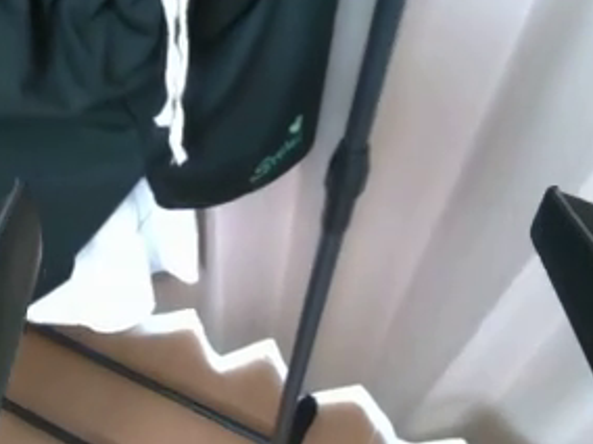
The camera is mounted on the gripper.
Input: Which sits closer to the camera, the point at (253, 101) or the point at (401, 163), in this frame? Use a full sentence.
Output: Comparing the point at (253, 101) and the point at (401, 163), the smaller distance from the camera belongs to the point at (253, 101).
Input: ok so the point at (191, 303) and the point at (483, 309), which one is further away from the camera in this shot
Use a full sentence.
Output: Of the two, the point at (191, 303) and the point at (483, 309), the farther is the point at (191, 303).
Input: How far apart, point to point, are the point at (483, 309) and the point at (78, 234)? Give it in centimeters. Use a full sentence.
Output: The vector from the point at (483, 309) to the point at (78, 234) has a length of 54.2 centimeters.
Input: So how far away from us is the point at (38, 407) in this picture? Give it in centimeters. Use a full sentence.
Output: From the viewpoint of this photo, the point at (38, 407) is 121.8 centimeters away.
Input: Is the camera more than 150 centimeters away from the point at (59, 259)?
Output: No
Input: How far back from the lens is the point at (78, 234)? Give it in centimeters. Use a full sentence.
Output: The point at (78, 234) sits 62.9 centimeters from the camera.
